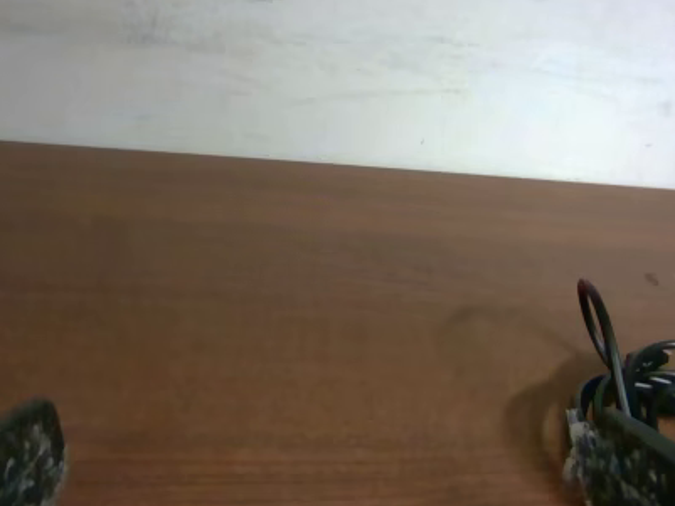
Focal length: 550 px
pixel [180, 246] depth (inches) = 17.8
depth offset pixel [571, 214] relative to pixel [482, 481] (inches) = 11.1
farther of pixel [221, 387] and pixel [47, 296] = pixel [47, 296]
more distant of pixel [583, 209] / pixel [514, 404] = pixel [583, 209]
